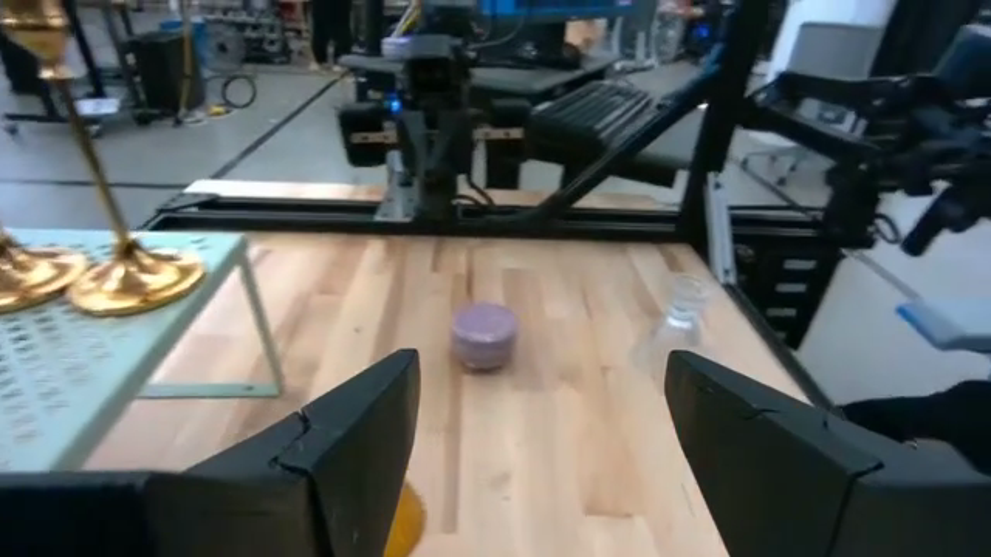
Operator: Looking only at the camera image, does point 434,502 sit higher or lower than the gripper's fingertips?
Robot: lower
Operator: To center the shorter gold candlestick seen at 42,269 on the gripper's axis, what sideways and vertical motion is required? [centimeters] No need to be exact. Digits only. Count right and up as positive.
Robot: (-27, -3)
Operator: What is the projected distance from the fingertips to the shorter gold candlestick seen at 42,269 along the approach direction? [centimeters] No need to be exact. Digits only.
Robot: 17
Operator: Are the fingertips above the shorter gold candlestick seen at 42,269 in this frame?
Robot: no
